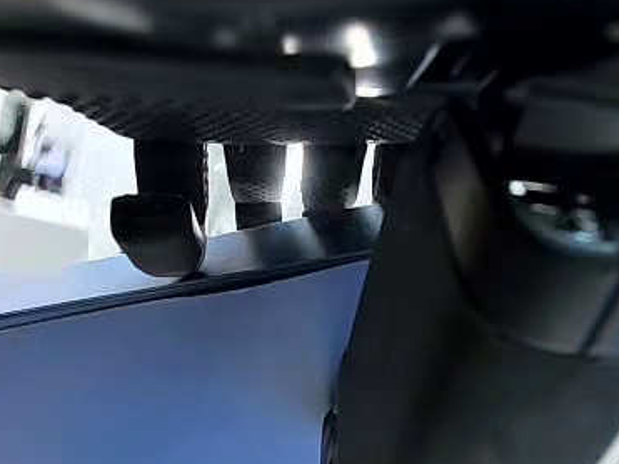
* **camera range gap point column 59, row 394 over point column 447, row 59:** 71 millimetres.
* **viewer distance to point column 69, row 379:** 123 millimetres.
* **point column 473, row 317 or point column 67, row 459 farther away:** Point column 67, row 459.
